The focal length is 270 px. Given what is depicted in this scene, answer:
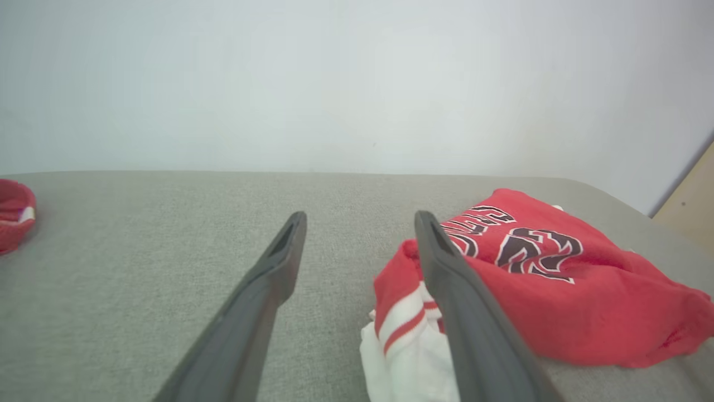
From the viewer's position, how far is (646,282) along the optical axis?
21.8 centimetres

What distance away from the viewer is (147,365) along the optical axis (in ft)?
0.49

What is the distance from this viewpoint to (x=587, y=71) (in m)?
0.60

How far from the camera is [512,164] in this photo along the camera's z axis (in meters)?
0.70

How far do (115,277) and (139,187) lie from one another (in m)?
0.14

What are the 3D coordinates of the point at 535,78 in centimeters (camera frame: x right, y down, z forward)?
(39.3, -29.9, 58.0)

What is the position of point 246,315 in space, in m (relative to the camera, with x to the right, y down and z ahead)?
(-0.028, 0.025, 0.066)

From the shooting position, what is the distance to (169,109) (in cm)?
42.8

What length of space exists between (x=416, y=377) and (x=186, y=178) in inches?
13.24

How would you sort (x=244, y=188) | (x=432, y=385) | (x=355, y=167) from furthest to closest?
1. (x=355, y=167)
2. (x=244, y=188)
3. (x=432, y=385)

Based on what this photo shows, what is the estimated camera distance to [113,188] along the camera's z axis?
0.928 ft

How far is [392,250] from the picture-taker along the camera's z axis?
262 millimetres

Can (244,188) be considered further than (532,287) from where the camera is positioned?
Yes

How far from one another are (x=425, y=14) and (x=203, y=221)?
49.0 centimetres

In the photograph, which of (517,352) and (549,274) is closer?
(517,352)

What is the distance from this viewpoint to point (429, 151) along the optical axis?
61.0 cm

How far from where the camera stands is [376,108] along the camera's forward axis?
0.53m

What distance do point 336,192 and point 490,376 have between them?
0.978ft

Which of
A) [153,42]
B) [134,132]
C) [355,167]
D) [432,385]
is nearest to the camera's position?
[432,385]

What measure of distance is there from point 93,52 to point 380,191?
461mm

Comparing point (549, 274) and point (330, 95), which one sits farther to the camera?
point (330, 95)

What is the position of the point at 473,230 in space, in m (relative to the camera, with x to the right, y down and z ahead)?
(0.099, 0.015, 0.230)

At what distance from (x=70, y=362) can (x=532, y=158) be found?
34.42 inches
